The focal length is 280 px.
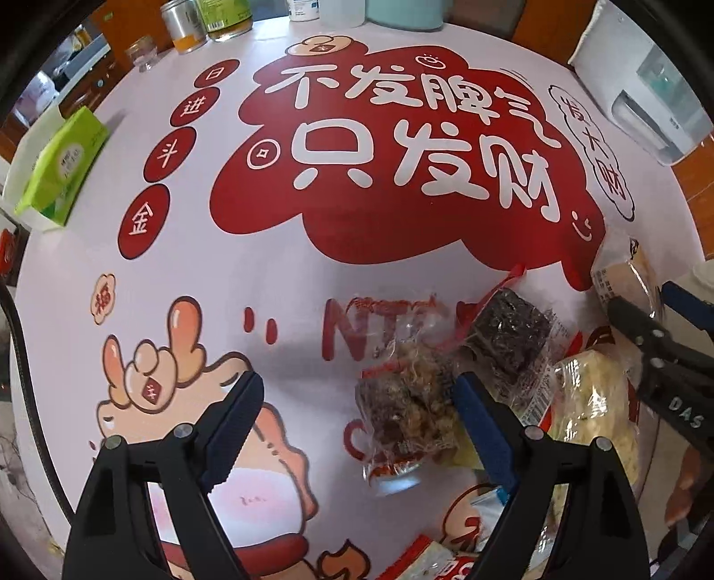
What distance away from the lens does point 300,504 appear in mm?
120

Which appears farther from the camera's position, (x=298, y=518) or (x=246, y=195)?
(x=246, y=195)

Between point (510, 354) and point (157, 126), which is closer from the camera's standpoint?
point (510, 354)

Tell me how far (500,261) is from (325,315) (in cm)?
10.9

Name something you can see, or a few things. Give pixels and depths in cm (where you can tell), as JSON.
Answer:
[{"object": "green tissue box", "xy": [62, 164]}, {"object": "dark packet", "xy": [509, 339], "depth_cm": 12.0}, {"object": "brown nut-cluster packet", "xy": [405, 410], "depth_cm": 10.8}]

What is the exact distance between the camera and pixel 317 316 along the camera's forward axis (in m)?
0.142

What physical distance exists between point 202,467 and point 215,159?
0.643 ft

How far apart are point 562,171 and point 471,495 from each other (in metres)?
0.261

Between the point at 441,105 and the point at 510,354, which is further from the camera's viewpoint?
the point at 441,105

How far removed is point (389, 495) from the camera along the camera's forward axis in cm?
12.2

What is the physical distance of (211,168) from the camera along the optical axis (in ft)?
0.536

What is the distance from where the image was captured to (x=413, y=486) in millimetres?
123

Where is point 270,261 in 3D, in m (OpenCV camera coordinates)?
(-0.048, -0.023, 0.148)

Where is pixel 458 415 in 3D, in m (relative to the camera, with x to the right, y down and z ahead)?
(0.046, 0.050, 0.109)

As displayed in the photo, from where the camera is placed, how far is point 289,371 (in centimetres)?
13.6

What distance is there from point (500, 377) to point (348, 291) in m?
0.091

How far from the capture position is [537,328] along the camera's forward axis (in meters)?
0.121

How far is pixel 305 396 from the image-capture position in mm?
134
